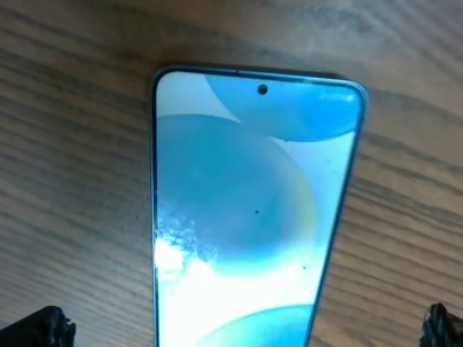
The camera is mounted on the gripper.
* **fingertip distance (the phone at pixel (256, 128)):** 0.070 m
